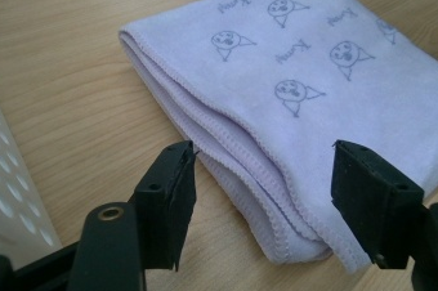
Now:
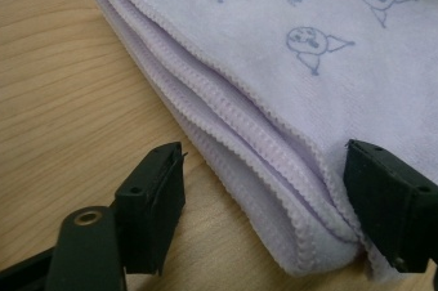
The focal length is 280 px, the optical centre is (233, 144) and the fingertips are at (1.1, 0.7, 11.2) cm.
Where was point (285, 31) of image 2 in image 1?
[274, 84]
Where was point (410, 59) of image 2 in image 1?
[368, 105]
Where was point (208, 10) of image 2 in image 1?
[216, 69]
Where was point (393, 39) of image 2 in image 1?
[356, 89]
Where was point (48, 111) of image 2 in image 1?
[96, 145]
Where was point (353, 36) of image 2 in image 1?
[325, 88]
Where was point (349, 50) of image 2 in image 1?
[322, 99]
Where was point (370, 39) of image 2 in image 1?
[338, 90]
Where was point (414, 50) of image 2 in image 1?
[371, 98]
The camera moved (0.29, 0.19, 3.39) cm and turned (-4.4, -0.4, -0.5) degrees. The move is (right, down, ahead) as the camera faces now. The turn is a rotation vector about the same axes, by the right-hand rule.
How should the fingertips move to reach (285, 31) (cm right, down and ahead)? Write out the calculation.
In image 1: (274, 84)
Lens distortion: small
Corrected for the turn = (274, 84) rotated by (4.4, 0.4, 0.5) degrees = (277, 61)
Parallax in y = 61 − 31 = 30 px
Pixels from centre = 61 − 144 = -83 px
Depth = (focal length × move down − pixels from centre × move ahead) / parallax = (280 × 0.19 − (-83) × 3.39) / 30 = (53.2 − (-281.37)) / 30 = 334.57 / 30 = 11.2 cm
Right of the camera = (x − centre x) × depth / focal length = (285 − 233) × 11.2 / 280 = 2.1 cm
Down from the camera = (y − centre y) × depth / focal length = (31 − 144) × 11.2 / 280 = -4.5 cm
From the fingertips = (right, down, depth) − fingertips = (2.1, -4.5, 11.2) − (1.1, 0.7, 11.2) = (1.0, -5.2, 0.0) cm
Is that point where the fingertips would close? no
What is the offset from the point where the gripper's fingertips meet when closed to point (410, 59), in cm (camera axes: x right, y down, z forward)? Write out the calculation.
In image 1: (368, 105)
Lens distortion: small
Corrected for the turn = (368, 105) rotated by (4.4, 0.4, 0.5) degrees = (373, 84)
Parallax in x = 373 − 410 = -37 px
Pixels from centre = 373 − 233 = 140 px
Depth = (focal length × move right − pixels from centre × move ahead) / parallax = (280 × 0.29 − 140 × 3.39) / (-37) = (81.2 − 474.6) / (-37) = -393.4 / (-37) = 10.6 cm
Right of the camera = (x − centre x) × depth / focal length = (410 − 233) × 10.6 / 280 = 6.7 cm
Down from the camera = (y − centre y) × depth / focal length = (59 − 144) × 10.6 / 280 = -3.2 cm
From the fingertips = (right, down, depth) − fingertips = (6.7, -3.2, 10.6) − (1.1, 0.7, 11.2) = (5.6, -3.9, -0.6) cm
Is that point where the fingertips would close? no
